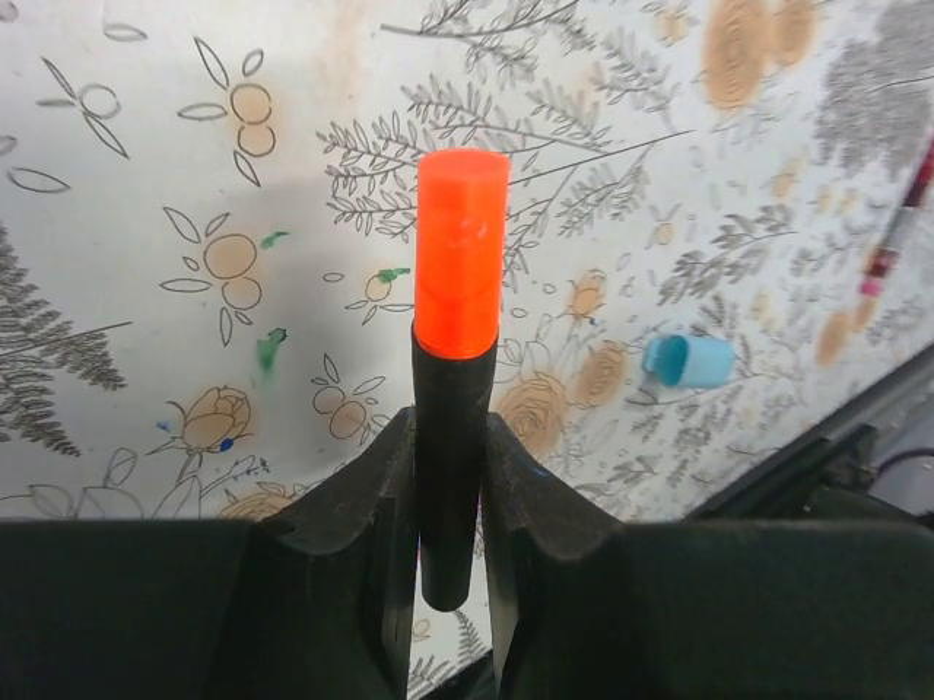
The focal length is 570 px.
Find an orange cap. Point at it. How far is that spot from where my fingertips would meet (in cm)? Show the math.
Where the fingertips would meet: at (450, 424), depth ≈ 14.9 cm
Orange cap: at (461, 181), depth ≈ 9.2 cm
Ahead = object depth - fingertip depth = 9.2 - 14.9 = -5.7 cm
Right of the fingertips ≈ 0.2 cm
Down from the fingertips ≈ -4.6 cm
Straight-line distance = sqrt(ahead^2 + right^2 + down^2) = sqrt((-5.7)^2 + 0.2^2 + (-4.6)^2) = 7.3 cm
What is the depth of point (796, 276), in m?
0.312
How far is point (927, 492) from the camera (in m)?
0.531
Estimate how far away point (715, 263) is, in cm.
26.4
